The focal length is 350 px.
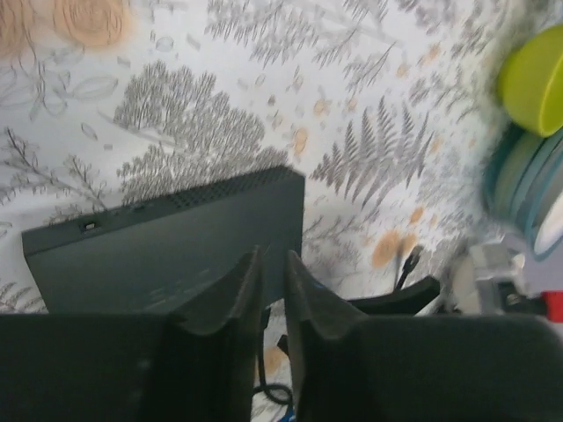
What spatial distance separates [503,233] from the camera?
1.967 feet

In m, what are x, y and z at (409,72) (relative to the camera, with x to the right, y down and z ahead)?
(0.111, -0.117, 0.283)

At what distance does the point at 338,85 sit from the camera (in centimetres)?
24.5

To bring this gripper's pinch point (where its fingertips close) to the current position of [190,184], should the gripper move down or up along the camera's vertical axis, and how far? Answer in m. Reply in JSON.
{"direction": "up", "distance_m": 0.036}

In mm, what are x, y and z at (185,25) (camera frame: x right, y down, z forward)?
(-45, -94, 171)

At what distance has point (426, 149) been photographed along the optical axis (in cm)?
34.5

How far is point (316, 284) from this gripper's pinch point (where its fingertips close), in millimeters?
51

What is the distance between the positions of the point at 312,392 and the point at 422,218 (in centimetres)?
37.8

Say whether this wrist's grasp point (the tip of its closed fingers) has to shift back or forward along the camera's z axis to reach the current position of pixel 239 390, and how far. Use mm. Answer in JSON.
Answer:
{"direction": "back", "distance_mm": 78}

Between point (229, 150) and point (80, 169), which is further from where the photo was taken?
point (229, 150)

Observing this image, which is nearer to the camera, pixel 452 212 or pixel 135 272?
pixel 135 272

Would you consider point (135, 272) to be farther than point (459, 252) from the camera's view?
No

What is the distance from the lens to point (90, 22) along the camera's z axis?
148 millimetres

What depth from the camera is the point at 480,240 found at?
545 mm

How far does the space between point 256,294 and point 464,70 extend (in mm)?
330

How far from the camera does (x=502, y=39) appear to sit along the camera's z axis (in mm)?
344

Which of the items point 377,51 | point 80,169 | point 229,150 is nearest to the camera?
point 80,169

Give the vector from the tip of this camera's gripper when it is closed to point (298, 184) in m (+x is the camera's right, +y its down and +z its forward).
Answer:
(0.017, -0.038, 0.079)

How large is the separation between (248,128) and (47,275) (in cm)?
13.4

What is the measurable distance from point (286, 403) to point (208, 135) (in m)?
0.310

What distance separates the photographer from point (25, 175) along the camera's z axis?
157 millimetres

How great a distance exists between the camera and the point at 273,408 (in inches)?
14.95

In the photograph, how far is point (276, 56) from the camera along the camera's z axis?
8.16 inches

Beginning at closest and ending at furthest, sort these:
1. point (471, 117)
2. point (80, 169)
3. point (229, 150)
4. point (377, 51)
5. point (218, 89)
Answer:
1. point (80, 169)
2. point (218, 89)
3. point (229, 150)
4. point (377, 51)
5. point (471, 117)

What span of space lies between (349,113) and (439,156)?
0.157 m

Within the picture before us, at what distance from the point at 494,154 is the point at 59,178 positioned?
0.484 m

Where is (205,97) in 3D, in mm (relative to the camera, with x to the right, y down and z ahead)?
(-39, -65, 192)
